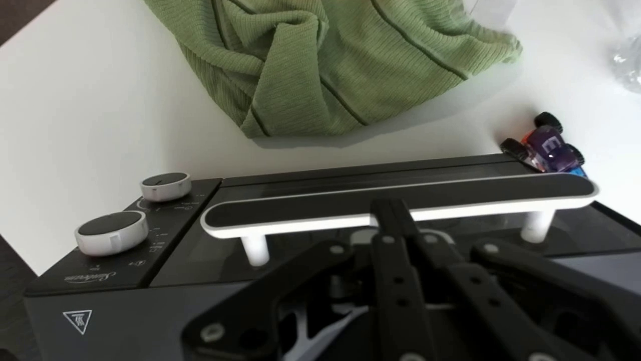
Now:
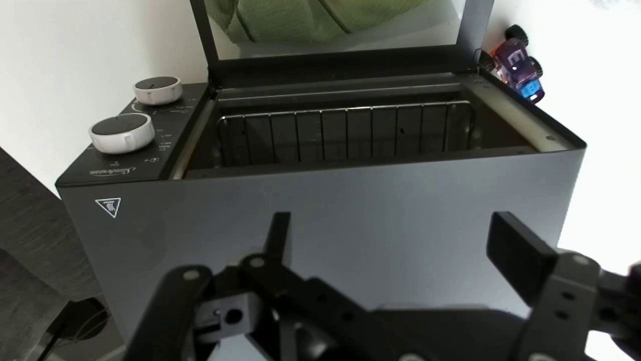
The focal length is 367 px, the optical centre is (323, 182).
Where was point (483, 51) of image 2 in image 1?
[510, 139]
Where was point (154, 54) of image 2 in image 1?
[172, 151]
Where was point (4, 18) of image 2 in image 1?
[34, 122]
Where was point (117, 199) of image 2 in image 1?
[88, 312]
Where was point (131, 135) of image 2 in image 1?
[118, 235]
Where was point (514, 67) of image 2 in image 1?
[550, 155]
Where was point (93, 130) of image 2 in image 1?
[79, 230]
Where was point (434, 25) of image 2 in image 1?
[454, 113]
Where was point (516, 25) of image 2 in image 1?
[545, 112]
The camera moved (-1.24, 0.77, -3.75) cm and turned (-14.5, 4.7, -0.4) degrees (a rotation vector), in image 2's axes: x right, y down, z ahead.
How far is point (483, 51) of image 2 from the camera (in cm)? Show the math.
In image 1: (510, 139)
Lens distortion: small
Corrected for the turn = (510, 139) rotated by (14.5, -4.7, 0.4) degrees = (484, 45)
Disparity in y = 45 - 51 = -6 px, too small to triangulate
Estimated depth: about 39.7 cm
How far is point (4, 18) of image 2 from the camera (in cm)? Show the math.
In image 1: (34, 122)
Lens distortion: small
Corrected for the turn = (34, 122) rotated by (14.5, -4.7, 0.4) degrees = (-45, 9)
Disparity in x = -45 - 4 = -49 px
Pixels from centre = -45 - 323 = -368 px
Depth = (focal length * move right - pixels from centre * move ahead) / disparity = (367 * (-1.24) - (-368) * (-3.75)) / (-49) = (-455.08 - 1380) / (-49) = -1835.08 / (-49) = 37.5 cm
